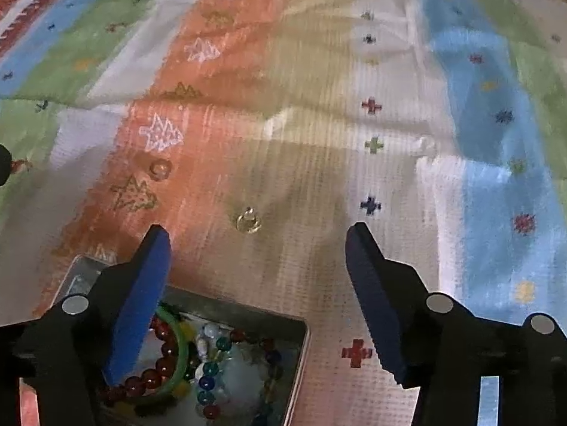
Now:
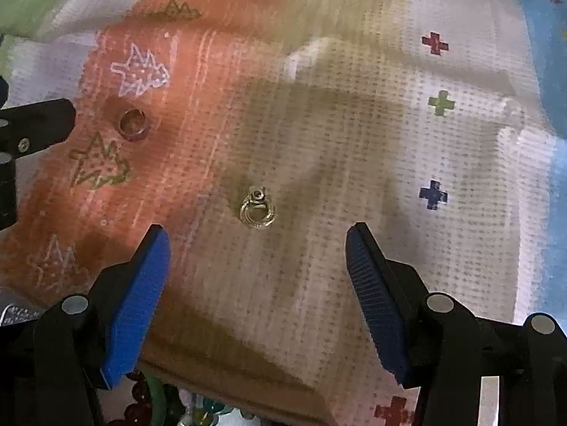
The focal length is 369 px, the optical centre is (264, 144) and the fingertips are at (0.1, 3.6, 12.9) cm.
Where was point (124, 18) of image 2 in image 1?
[145, 95]
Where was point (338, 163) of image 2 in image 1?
[302, 189]
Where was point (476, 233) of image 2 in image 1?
[403, 229]
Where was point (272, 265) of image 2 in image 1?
[260, 256]
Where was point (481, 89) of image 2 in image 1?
[403, 133]
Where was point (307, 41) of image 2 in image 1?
[279, 110]
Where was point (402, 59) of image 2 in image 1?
[345, 118]
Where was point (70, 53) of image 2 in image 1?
[106, 119]
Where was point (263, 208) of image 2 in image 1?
[253, 220]
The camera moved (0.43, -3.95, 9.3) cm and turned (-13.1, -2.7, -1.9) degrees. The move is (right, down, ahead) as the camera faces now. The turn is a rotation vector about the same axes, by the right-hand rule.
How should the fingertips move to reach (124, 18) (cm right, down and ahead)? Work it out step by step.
Same point in image 1: (145, 95)
Lens distortion: too large to triangulate
Estimated depth ≈ 25.7 cm
Right of the camera ≈ -10.7 cm
Down from the camera ≈ -9.6 cm
From the fingertips = (right, down, depth) - fingertips = (-10.7, -9.6, 25.7) - (0.1, 3.6, 12.9) = (-10.8, -13.2, 12.8) cm
Would the fingertips close on that exact spot? no
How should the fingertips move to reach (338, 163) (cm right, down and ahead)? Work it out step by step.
Same point in image 1: (302, 189)
Lens distortion: small
Corrected for the turn = (302, 189) rotated by (13.1, 2.7, 1.9) degrees = (320, 106)
Disparity in y = 106 - 163 = -57 px
Pixels from centre = 106 - 144 = -38 px
Depth = (focal length * move down - pixels from centre * move ahead) / disparity = (369 * (-3.95) - (-38) * 9.3) / (-57) = (-1457.55 - (-353.4)) / (-57) = -1104.15 / (-57) = 19.4 cm
Right of the camera = (x - centre x) * depth / focal length = (338 - 264) * 19.4 / 369 = 3.9 cm
Down from the camera = (y - centre y) * depth / focal length = (163 - 144) * 19.4 / 369 = 1.0 cm
From the fingertips = (right, down, depth) - fingertips = (3.9, 1.0, 19.4) - (0.1, 3.6, 12.9) = (3.8, -2.6, 6.5) cm
Would the fingertips close on that exact spot? no
